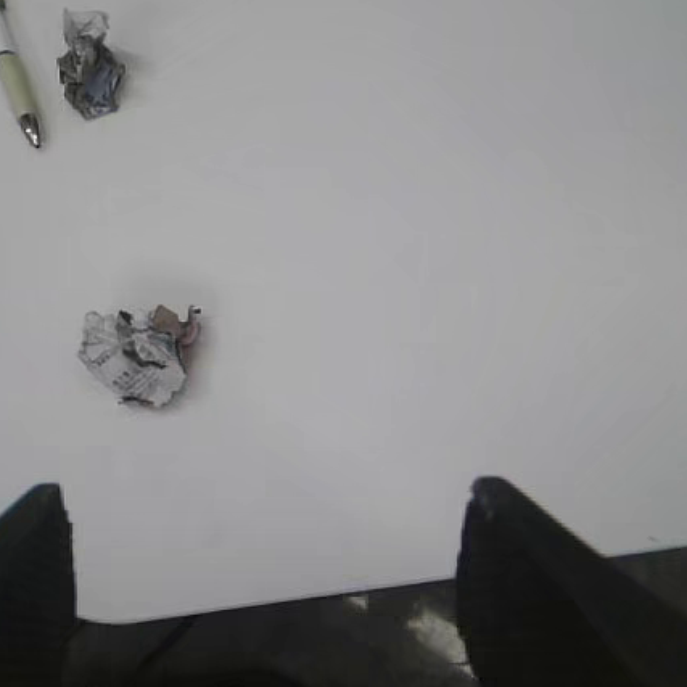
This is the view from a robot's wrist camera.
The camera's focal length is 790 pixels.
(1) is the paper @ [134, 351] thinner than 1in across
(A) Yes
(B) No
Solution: B
